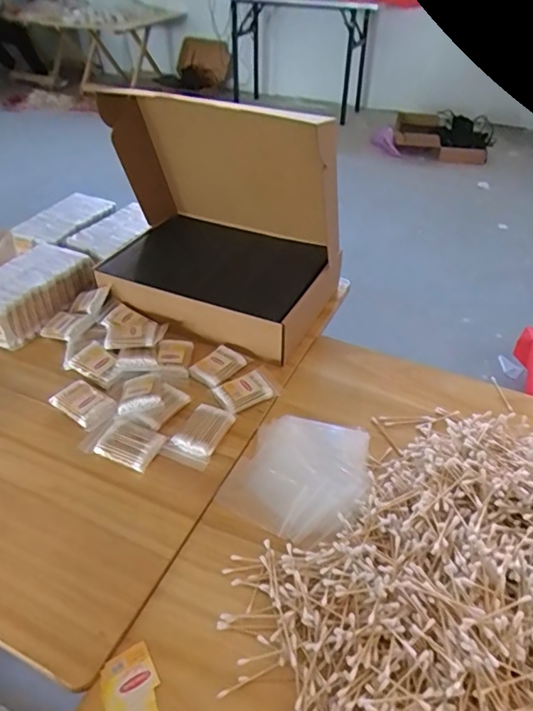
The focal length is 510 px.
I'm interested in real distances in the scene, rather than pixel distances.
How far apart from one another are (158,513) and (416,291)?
1414 millimetres

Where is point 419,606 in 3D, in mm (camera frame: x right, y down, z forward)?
(141, 231, 466)

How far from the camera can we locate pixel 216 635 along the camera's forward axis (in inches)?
19.35

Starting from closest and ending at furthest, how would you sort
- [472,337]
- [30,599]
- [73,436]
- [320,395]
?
[30,599], [73,436], [320,395], [472,337]

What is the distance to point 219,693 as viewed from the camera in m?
0.45

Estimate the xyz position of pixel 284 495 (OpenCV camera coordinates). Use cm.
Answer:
(2.1, 16.5, 59.7)

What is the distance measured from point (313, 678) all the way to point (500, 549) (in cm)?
20.8

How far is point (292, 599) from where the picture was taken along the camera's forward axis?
1.652ft

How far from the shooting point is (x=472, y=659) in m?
0.42

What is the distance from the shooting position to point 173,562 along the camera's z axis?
1.792 feet

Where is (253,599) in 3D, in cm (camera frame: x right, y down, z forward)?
(-1.3, 24.8, 51.4)

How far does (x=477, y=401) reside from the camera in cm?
74.3

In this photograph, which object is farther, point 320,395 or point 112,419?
point 320,395

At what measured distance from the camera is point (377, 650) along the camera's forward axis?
0.46m

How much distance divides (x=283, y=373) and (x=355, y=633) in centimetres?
38.3

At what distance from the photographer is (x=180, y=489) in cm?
61.4

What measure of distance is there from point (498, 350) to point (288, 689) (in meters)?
1.35

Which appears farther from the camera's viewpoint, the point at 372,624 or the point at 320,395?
the point at 320,395

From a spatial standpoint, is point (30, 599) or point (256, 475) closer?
point (30, 599)

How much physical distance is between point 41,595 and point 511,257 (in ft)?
6.64

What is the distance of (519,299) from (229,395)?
1.40m

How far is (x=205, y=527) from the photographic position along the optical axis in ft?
1.89

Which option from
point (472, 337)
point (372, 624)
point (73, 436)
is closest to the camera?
point (372, 624)
